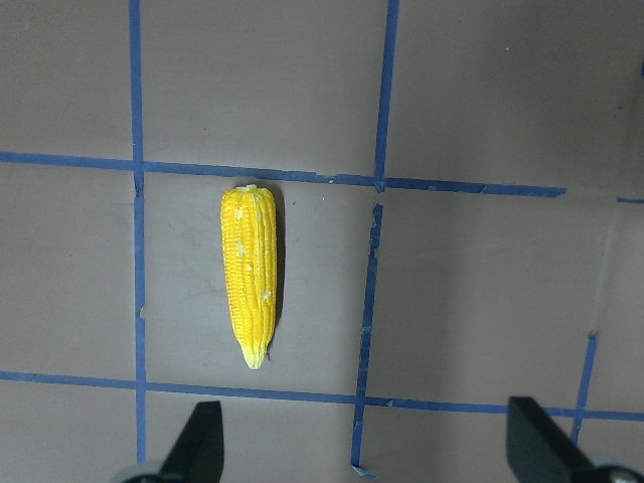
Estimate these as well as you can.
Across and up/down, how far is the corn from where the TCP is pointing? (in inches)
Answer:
About 3.2 inches to the left and 1.2 inches up.
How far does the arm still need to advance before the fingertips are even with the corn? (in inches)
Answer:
Close to 10.5 inches.
